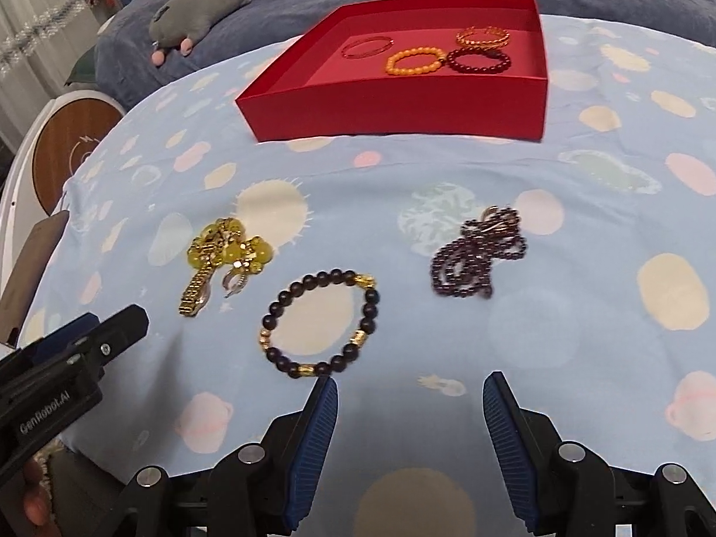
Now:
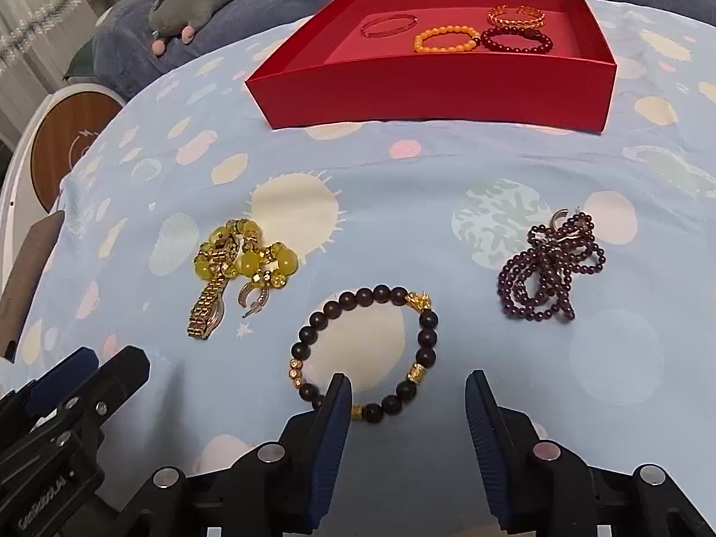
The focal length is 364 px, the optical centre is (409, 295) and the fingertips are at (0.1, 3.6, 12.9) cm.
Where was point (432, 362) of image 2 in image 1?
[373, 329]
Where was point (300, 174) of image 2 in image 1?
[277, 180]
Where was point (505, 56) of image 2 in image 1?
[459, 77]
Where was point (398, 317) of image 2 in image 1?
[348, 295]
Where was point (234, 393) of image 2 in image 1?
[214, 359]
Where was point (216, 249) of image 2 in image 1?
[206, 242]
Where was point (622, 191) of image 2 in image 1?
[550, 189]
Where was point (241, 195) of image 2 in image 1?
[229, 198]
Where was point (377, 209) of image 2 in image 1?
[339, 209]
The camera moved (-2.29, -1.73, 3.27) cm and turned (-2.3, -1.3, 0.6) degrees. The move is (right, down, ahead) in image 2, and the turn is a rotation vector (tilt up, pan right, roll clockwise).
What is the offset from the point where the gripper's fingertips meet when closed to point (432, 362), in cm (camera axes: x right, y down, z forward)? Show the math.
Same point in image 1: (373, 329)
Lens distortion: small
Corrected for the turn = (373, 329) rotated by (2.3, 1.3, -0.6) degrees = (382, 315)
Parallax in x = 382 - 432 = -50 px
Pixels from centre = 382 - 409 = -27 px
Depth = (focal length * move right - pixels from centre * move ahead) / parallax = (364 * (-2.29) - (-27) * 3.27) / (-50) = (-833.56 - (-88.29)) / (-50) = -745.27 / (-50) = 14.9 cm
Right of the camera = (x - centre x) * depth / focal length = (432 - 409) * 14.9 / 364 = 0.9 cm
Down from the camera = (y - centre y) * depth / focal length = (362 - 295) * 14.9 / 364 = 2.7 cm
Offset = (right, down, depth) - fingertips = (0.9, 2.7, 14.9) - (0.1, 3.6, 12.9) = (0.8, -0.9, 2.0) cm
Would the fingertips close on that exact spot? no
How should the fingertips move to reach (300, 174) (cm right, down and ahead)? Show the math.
Same point in image 1: (277, 180)
Lens distortion: too large to triangulate
Estimated depth ~ 19.6 cm
Right of the camera ~ -6.3 cm
Down from the camera ~ -7.0 cm
Offset = (right, down, depth) - fingertips = (-6.3, -7.0, 19.6) - (0.1, 3.6, 12.9) = (-6.4, -10.6, 6.7) cm
Would the fingertips close on that exact spot? no
